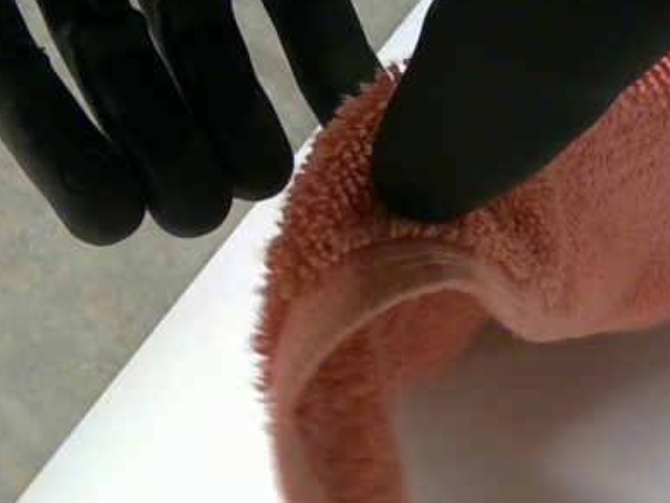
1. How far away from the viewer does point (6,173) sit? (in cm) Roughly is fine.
Roughly 64 centimeters.
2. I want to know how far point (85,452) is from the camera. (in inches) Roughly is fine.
Roughly 25 inches.
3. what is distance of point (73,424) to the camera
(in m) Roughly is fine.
Roughly 0.71 meters.
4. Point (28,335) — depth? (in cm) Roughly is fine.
Roughly 67 centimeters.
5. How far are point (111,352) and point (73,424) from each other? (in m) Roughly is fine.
Roughly 0.09 meters.
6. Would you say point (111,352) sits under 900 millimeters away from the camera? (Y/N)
Y.
